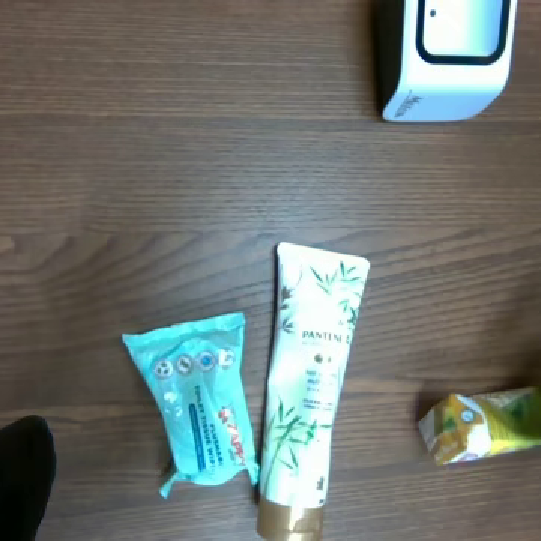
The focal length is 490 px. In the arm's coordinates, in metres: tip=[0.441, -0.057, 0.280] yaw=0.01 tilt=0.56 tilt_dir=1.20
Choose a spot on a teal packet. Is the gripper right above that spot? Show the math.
Teal packet: at (187, 353)
Spot straight below the gripper: (215, 339)
Gap right in the image ≈ -0.020 m
Gap up in the image ≈ -0.010 m
Image right, in the arm's axes = (cos(yaw), sin(yaw)) = (cos(0.01), sin(0.01)) = (1.000, 0.010)
Image up, in the arm's axes = (-sin(yaw), cos(yaw)) = (-0.010, 1.000)
Move = gap right · image right + gap up · image up = -0.020 · (1.000, 0.010) + (-0.010) · (-0.010, 1.000) = (-0.020, -0.010) m
Goal = tip + move = (0.441, -0.057) + (-0.020, -0.010) = (0.421, -0.067) m
Length of the move = √((-0.020)² + (-0.010)²) = 0.022 m
Lined up (within 0.02 m)? 0.022 ≥ 0.02, so no
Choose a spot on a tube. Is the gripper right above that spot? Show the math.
Tube: at (320, 275)
Spot straight below the gripper: (215, 339)
Gap right in the image ≈ 0.078 m
Gap up in the image ≈ 0.048 m
Image right, in the arm's axes = (cos(yaw), sin(yaw)) = (cos(0.01), sin(0.01)) = (1.000, 0.010)
Image up, in the arm's axes = (-sin(yaw), cos(yaw)) = (-0.010, 1.000)
Move = gap right · image right + gap up · image up = 0.078 · (1.000, 0.010) + 0.048 · (-0.010, 1.000) = (0.078, 0.049) m
Goal = tip + move = (0.441, -0.057) + (0.078, 0.049) = (0.519, -0.008) m
Length of the move = √(0.078² + 0.049²) = 0.092 m
Lined up (within 0.02 m)? 0.092 ≥ 0.02, so no
